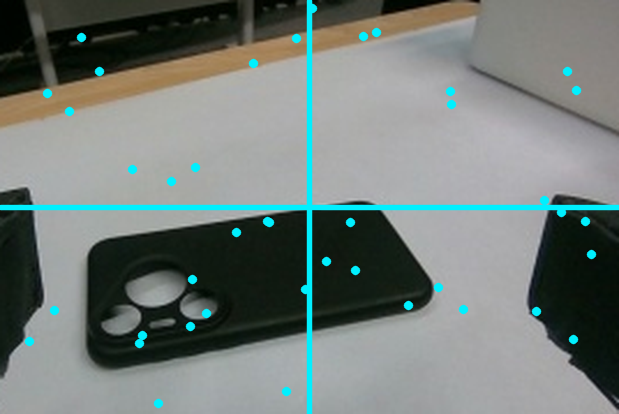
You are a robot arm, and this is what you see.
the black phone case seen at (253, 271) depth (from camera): 25 cm.
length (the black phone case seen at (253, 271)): 16 cm.
